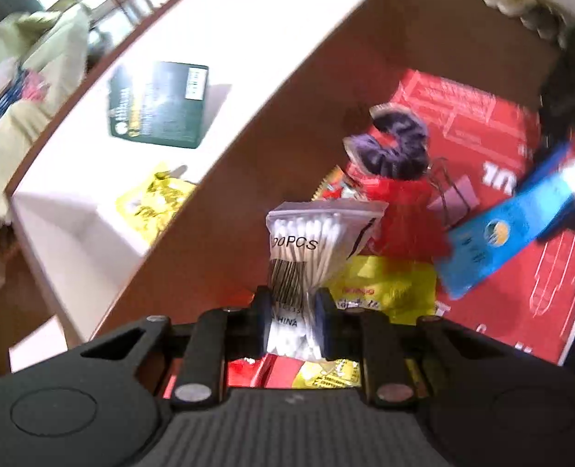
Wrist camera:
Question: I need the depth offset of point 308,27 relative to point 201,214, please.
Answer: Roughly 16 centimetres.

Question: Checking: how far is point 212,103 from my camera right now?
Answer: Roughly 37 centimetres.

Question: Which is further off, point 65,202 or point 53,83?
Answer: Point 53,83.

